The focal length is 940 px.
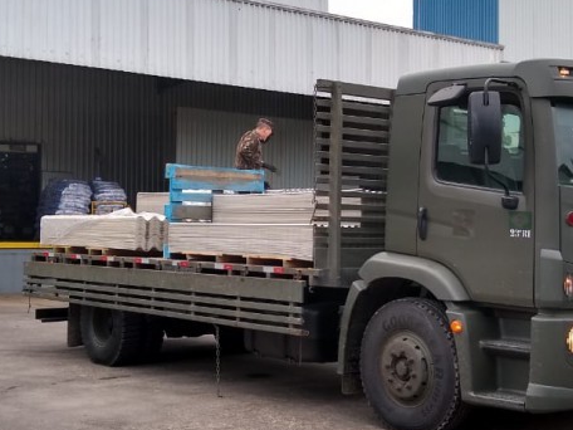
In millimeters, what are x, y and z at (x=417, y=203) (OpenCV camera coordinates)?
(941, -86, 6715)

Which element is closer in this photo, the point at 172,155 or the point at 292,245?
the point at 292,245

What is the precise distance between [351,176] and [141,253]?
3219mm

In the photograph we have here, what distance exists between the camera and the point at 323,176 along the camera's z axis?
6999 mm

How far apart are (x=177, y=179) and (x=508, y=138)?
3.58m

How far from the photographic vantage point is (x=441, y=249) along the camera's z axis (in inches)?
256

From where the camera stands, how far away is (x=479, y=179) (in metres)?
6.32

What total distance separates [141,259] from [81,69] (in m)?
17.4

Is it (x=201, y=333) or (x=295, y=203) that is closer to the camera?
(x=295, y=203)

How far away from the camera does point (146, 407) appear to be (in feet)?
25.8

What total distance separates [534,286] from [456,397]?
955 mm

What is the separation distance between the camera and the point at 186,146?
24933mm

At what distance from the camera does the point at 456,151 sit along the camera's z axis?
6511 millimetres

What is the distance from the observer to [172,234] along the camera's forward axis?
347 inches

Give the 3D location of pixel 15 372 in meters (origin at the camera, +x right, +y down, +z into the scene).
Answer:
(-2.82, 1.64, 9.76)

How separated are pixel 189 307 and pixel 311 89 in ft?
48.8

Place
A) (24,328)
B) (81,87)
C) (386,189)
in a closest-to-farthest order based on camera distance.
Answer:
(386,189) < (24,328) < (81,87)

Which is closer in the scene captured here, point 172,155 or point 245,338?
point 245,338

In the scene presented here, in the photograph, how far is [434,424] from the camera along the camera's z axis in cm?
643

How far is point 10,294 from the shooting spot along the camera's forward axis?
2080 centimetres

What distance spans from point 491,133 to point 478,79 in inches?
28.1

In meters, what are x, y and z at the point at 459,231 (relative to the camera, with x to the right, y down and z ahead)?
(1.18, 0.12, 6.40)

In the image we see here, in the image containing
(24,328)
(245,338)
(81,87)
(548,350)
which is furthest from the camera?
(81,87)
